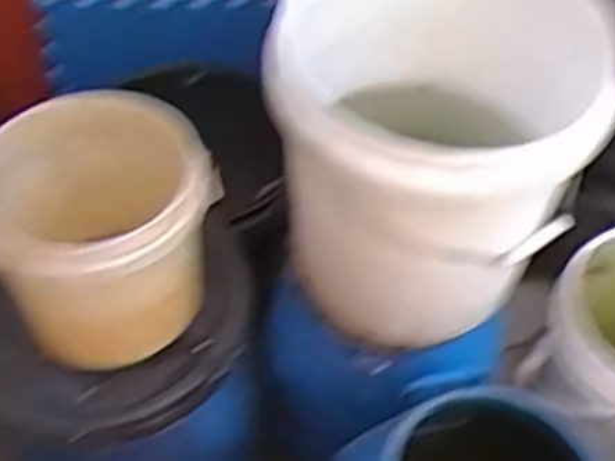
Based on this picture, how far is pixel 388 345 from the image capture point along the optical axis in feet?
3.288

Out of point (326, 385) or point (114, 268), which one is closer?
point (114, 268)

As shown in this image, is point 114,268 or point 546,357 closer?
point 114,268

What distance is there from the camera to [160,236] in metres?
0.817

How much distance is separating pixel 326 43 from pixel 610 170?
2.351 ft

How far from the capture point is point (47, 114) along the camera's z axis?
35.25 inches

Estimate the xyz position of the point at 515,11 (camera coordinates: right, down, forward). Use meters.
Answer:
(0.254, -0.267, 1.056)

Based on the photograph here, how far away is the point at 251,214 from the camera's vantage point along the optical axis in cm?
122.6

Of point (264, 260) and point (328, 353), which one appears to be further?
point (264, 260)

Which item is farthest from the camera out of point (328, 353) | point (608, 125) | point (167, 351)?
point (328, 353)

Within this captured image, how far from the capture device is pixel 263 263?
1.292 m

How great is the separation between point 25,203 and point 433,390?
504 millimetres

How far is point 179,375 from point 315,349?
222 mm

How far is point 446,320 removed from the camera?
943 mm

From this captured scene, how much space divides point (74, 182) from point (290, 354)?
0.355m

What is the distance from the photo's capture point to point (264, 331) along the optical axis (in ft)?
3.682

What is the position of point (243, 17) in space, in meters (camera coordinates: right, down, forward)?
(-0.102, -0.339, 1.367)

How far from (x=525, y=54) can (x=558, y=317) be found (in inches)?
14.53

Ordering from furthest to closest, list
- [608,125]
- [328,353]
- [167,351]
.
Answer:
[328,353] → [167,351] → [608,125]

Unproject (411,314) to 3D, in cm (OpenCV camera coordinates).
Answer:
(11.2, 9.1, 93.1)

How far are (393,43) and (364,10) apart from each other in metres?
0.081

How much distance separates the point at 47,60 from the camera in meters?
1.479

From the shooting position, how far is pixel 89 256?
787 mm
